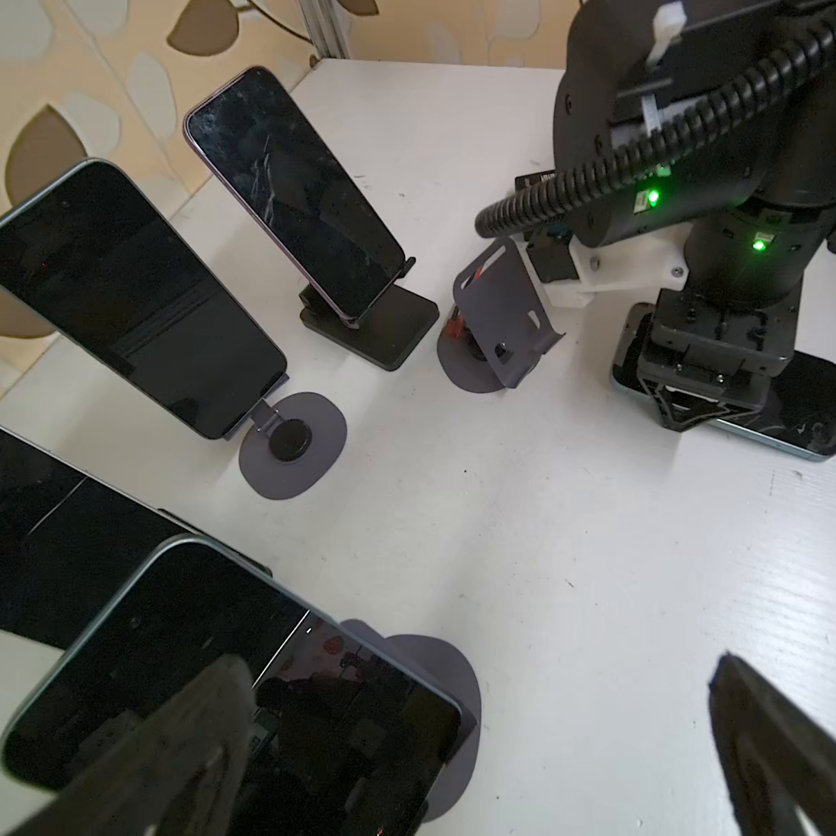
<question>If an object at the centre and the glossy black phone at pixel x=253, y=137 were listed from left to right, would the glossy black phone be listed after or before the centre object? Format: JSON</question>
<answer>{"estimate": "before"}</answer>
<question>Which vertical edge of the frame is the closest one to the glossy black phone, right or left? Format: JSON</question>
<answer>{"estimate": "left"}</answer>
